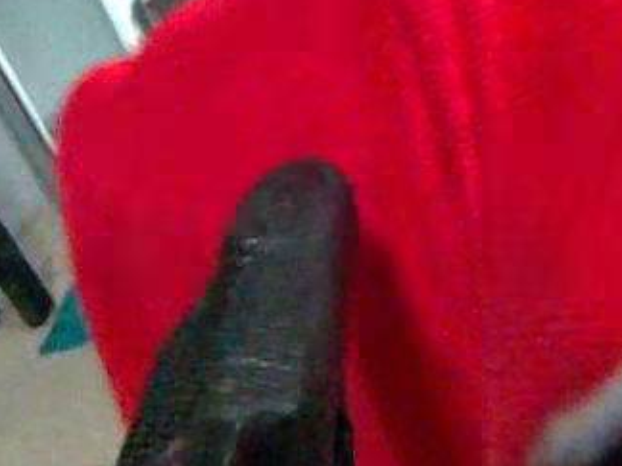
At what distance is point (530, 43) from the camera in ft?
0.266

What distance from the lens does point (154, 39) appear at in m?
0.126

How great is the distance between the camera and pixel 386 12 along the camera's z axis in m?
0.095

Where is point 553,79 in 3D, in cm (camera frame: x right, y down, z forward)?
(2.5, -1.6, 7.9)

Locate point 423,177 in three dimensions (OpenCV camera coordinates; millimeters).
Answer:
(14, -7, 98)

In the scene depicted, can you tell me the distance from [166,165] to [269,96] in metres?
0.024

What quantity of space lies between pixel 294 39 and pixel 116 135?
39 millimetres

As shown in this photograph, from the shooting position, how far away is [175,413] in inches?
2.48

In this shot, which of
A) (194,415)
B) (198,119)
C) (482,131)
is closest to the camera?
(194,415)

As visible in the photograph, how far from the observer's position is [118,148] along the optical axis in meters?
0.133

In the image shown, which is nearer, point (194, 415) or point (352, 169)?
point (194, 415)

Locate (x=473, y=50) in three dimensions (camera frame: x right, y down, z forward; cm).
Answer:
(1.9, -2.1, 8.7)

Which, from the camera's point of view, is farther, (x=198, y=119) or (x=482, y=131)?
(x=198, y=119)

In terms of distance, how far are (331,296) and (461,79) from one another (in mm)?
33

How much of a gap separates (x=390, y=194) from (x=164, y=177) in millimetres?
44

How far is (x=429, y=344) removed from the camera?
0.106 metres

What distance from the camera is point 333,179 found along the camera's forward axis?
0.088 m

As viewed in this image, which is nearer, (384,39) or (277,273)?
(277,273)

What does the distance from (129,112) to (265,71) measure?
28mm

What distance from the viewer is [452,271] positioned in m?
0.097

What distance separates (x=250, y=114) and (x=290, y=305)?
0.187 ft

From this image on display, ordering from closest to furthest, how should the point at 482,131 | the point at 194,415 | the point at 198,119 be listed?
the point at 194,415 < the point at 482,131 < the point at 198,119

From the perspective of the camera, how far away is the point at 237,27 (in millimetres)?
116
